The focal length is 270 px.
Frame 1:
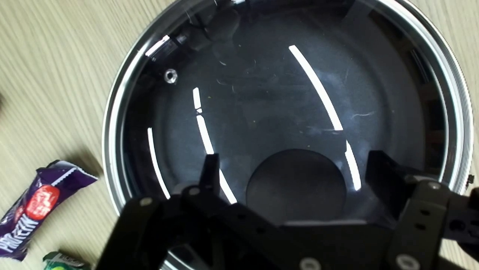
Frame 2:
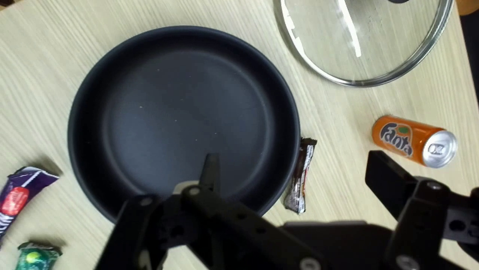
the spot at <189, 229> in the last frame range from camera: 4 in.
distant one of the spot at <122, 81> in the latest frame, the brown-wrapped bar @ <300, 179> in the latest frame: The brown-wrapped bar @ <300, 179> in the latest frame.
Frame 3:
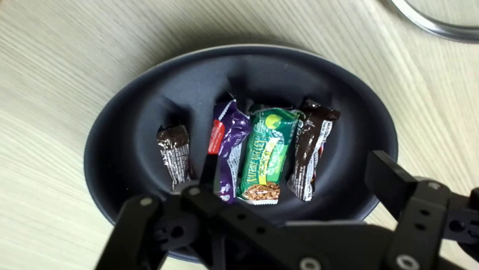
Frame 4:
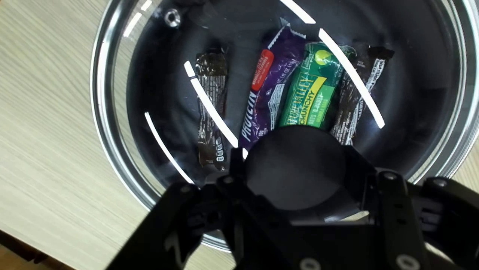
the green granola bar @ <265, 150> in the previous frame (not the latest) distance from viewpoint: 11 in.
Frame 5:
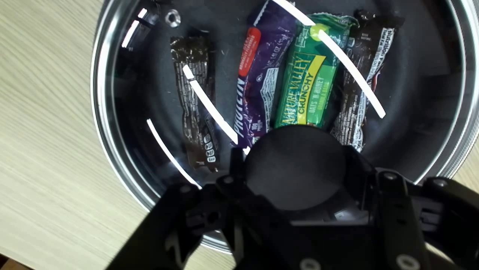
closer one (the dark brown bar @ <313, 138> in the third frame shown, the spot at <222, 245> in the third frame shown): The spot at <222, 245> in the third frame shown.
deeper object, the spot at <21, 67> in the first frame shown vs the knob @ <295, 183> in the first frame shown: The spot at <21, 67> in the first frame shown.
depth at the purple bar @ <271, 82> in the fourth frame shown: 10 in.
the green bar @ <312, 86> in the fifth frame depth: 9 in.
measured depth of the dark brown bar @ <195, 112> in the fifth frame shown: 9 in.
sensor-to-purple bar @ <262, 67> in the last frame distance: 8 in.
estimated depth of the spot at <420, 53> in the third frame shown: 10 in.
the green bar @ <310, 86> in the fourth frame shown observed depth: 10 in.
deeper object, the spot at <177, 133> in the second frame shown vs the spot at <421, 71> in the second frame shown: The spot at <421, 71> in the second frame shown.
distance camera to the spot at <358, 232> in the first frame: 3 in.
